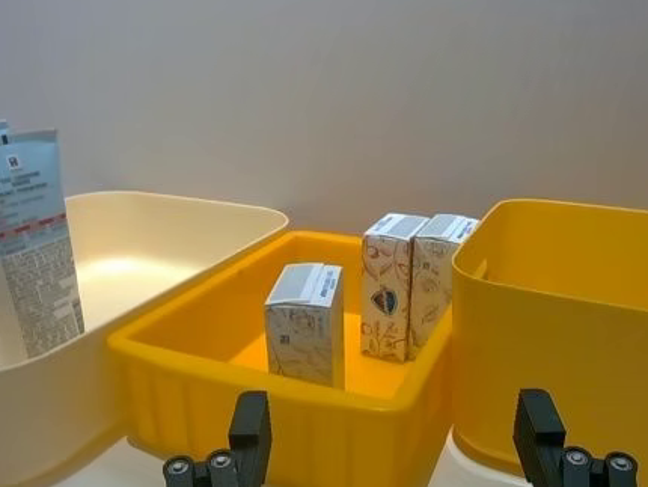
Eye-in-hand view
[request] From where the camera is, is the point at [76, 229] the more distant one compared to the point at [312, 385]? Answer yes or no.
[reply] yes
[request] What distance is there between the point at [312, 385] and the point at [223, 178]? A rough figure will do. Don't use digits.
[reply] three hundred forty-two millimetres
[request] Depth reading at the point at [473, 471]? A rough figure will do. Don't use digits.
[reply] three hundred twenty-nine millimetres
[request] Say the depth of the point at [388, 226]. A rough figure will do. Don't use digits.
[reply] four hundred thirty-nine millimetres
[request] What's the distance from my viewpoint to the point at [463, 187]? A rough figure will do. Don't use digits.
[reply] four hundred ninety-two millimetres
